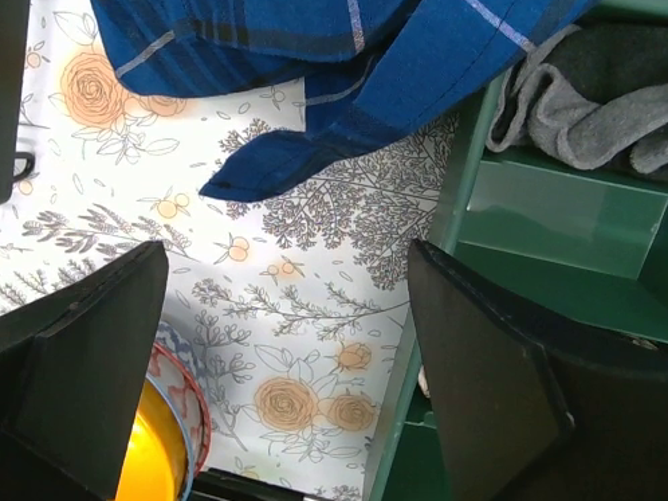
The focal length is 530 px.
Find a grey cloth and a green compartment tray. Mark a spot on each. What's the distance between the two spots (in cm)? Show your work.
Grey cloth: at (621, 97), depth ~ 20.3 cm
Green compartment tray: at (609, 249), depth ~ 26.8 cm
Gap across the image ~ 7.5 cm
Depth gap = 26.8 - 20.3 = 6.5 cm
Distance = sqrt(gap across the image**2 + depth gap**2) = sqrt(7.5**2 + 6.5**2) = 9.9 cm
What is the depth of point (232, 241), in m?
0.30
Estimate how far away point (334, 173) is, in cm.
28.2
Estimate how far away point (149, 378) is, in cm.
24.2
